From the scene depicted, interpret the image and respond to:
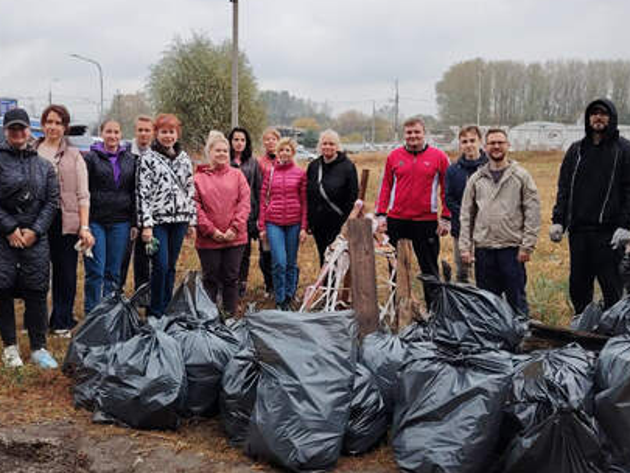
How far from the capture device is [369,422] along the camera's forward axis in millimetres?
3329

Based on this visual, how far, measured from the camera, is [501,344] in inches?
137

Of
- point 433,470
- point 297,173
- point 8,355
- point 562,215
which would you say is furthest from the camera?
point 297,173

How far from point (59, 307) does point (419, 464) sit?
3122 mm

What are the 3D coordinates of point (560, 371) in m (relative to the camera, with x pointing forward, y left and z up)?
(3.18, -1.09, -0.60)

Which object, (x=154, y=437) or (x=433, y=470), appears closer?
(x=433, y=470)

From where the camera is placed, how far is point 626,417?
9.92 ft

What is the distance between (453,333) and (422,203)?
227cm

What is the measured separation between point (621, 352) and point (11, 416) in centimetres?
302

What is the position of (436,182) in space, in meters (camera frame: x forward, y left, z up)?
(5.55, -0.96, 0.43)

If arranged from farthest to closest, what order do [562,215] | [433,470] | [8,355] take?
[562,215] → [8,355] → [433,470]

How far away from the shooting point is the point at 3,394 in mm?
3886

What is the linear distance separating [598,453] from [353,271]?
78.6 inches

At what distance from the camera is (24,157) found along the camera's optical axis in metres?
4.23

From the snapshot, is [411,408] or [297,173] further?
[297,173]

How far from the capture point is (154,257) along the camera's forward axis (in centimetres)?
523

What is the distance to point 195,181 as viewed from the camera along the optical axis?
5396mm

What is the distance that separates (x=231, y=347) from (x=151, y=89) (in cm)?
2326

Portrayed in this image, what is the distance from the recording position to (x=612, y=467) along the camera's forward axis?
10.1ft

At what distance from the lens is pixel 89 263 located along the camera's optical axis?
5011 mm

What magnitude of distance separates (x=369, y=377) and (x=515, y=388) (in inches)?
27.1

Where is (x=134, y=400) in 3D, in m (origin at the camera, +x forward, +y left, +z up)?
(3.48, 0.92, -0.83)

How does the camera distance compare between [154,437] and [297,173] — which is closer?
[154,437]
